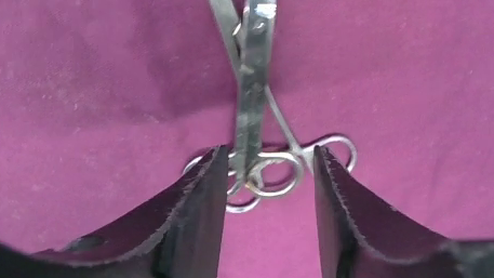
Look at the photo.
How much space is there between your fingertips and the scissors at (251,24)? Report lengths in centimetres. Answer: 4.6 centimetres
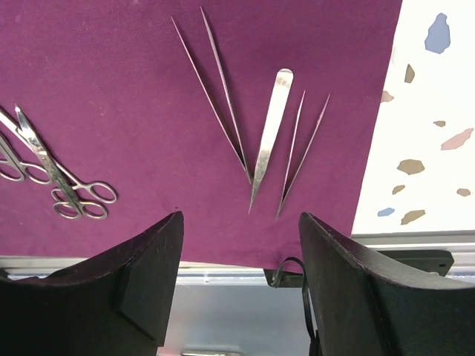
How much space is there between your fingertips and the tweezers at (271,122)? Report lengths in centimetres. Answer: 8.2 centimetres
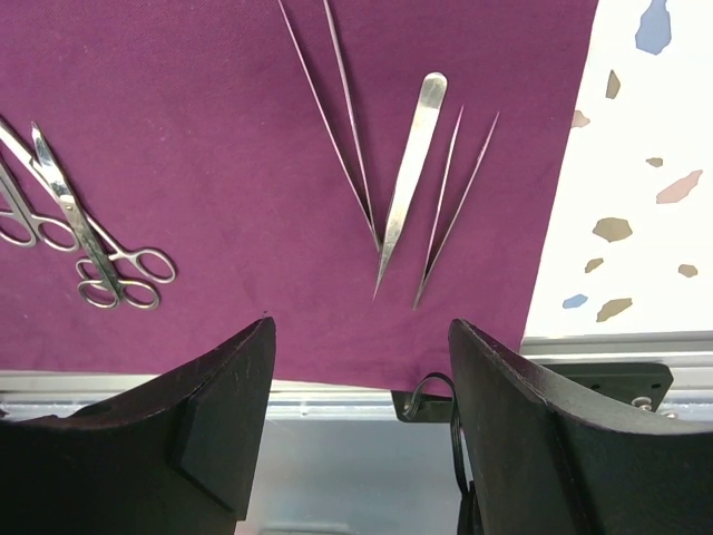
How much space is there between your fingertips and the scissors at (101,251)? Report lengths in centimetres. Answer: 20.4 centimetres
